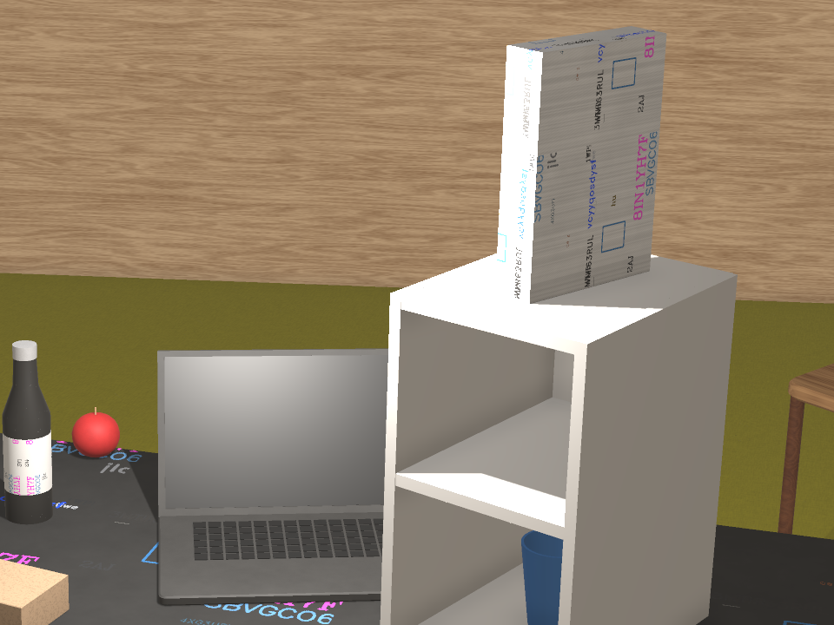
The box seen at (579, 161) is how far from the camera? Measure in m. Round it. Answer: 2.2m.
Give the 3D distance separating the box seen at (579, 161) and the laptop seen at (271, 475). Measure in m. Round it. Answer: 0.7m.
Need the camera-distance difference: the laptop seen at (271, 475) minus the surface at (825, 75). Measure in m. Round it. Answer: -3.1m.
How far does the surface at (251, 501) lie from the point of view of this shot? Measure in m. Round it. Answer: 2.6m.
